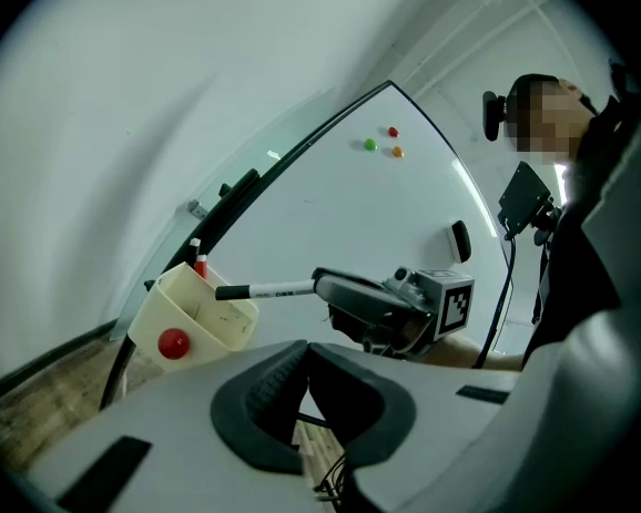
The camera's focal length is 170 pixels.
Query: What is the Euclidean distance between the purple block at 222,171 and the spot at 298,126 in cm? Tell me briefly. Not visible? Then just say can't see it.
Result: can't see it
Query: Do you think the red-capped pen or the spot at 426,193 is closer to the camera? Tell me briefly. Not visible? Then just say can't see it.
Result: The red-capped pen is nearer the lens.
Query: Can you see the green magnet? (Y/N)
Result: Y.
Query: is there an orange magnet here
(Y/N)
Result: Y.
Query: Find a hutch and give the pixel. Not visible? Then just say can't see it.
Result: can't see it
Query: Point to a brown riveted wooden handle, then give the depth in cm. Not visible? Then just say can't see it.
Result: can't see it
